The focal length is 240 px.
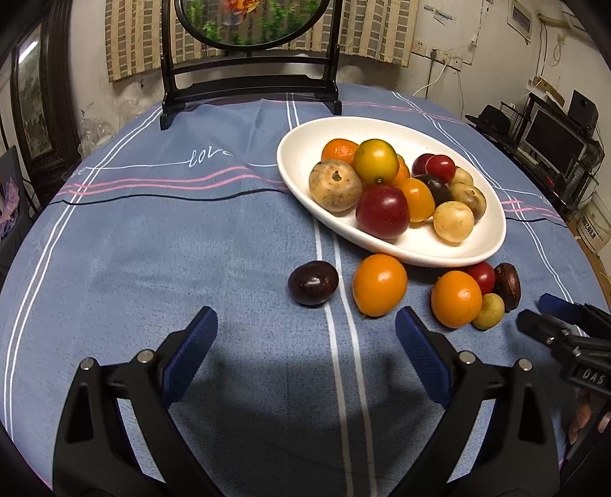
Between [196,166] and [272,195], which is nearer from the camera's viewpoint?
[272,195]

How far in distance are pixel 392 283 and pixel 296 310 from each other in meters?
0.06

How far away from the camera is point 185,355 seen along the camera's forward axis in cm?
7.5

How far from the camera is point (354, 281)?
141 millimetres

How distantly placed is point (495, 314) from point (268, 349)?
0.523ft

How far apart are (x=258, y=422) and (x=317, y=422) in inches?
1.23

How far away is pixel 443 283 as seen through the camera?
0.434 feet

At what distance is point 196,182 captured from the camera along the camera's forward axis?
0.726 ft

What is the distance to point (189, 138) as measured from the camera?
0.29m

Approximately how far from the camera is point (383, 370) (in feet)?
0.39

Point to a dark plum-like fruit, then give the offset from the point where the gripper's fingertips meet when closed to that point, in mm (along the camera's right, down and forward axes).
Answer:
(313,283), offset (5, -11, 5)

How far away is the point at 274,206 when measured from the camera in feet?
0.64

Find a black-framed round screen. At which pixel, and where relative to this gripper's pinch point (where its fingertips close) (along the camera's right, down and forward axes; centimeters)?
[251, 85], offset (-11.0, -35.3, 26.2)

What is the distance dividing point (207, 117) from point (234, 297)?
35.2 cm

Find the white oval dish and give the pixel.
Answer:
(298, 179)

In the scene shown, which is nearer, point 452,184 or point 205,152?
point 452,184

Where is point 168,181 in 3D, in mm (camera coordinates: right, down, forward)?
(-151, -68, 222)

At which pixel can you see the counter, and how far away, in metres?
(153, 236), 0.171 metres

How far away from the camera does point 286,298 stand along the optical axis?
148 mm

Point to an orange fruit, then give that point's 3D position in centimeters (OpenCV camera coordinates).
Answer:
[379,285], at (4.3, 2.5, 13.1)

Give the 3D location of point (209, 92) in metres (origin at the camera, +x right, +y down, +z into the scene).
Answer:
(-0.197, -0.306, 0.379)

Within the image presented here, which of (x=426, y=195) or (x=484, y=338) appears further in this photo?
(x=426, y=195)
